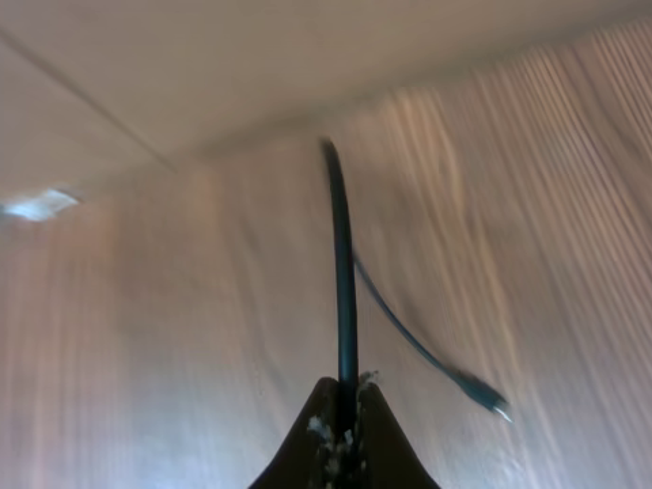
Prompt: Estimate the camera's range to the point at (317, 270). Round it.
Response: 34 cm

Prompt: What's the distance between the point at (273, 344) and the point at (405, 226)? Round it.
Response: 13 cm

Prompt: How much distance separates the camera from the point at (405, 226)? Round it.
Response: 34 cm

Prompt: How far does the point at (588, 363) lie from the point of view of this shot? Round it.
Response: 28 cm

